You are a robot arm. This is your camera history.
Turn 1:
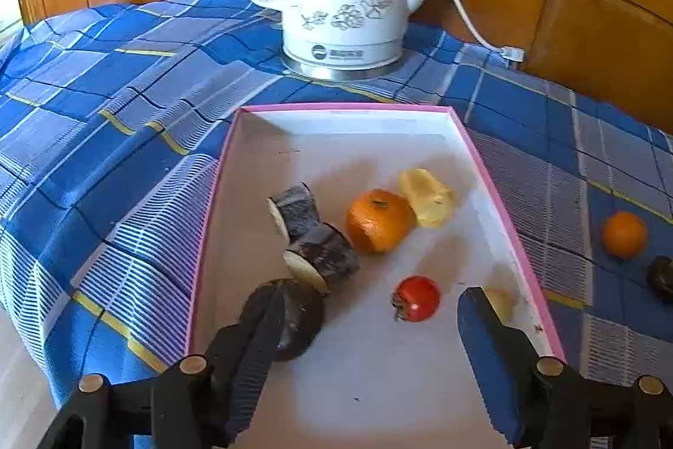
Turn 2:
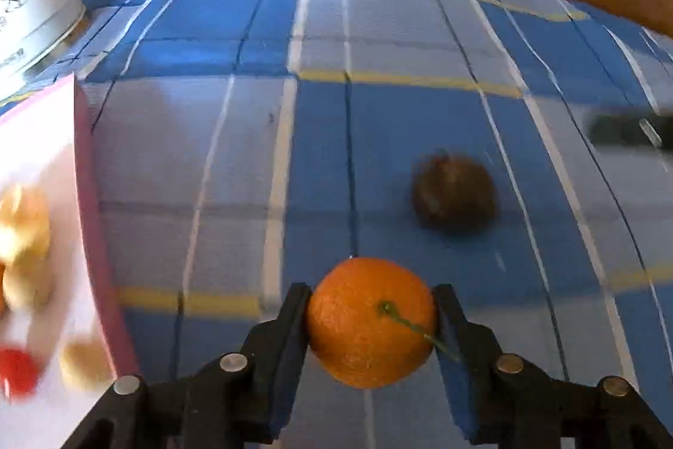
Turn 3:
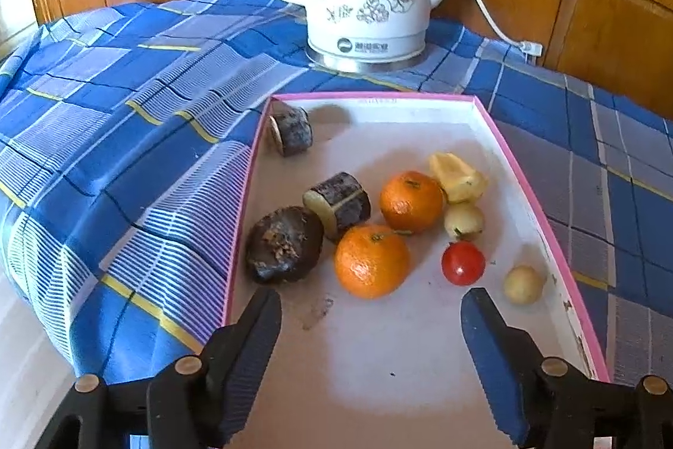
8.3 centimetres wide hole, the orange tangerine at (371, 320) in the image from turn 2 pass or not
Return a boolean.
True
